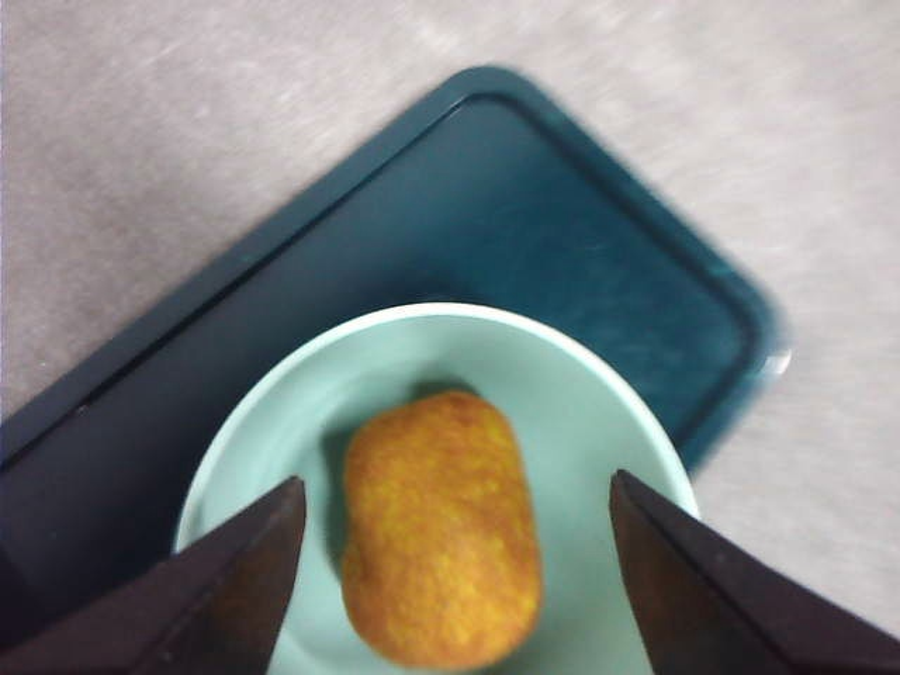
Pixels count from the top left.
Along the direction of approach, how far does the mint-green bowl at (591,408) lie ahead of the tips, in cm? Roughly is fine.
Roughly 5 cm
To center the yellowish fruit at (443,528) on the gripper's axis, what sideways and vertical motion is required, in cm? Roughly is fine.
Left by 1 cm; down by 3 cm
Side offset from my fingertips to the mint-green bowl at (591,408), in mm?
Right by 35 mm
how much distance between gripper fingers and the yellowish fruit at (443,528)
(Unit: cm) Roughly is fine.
Roughly 4 cm
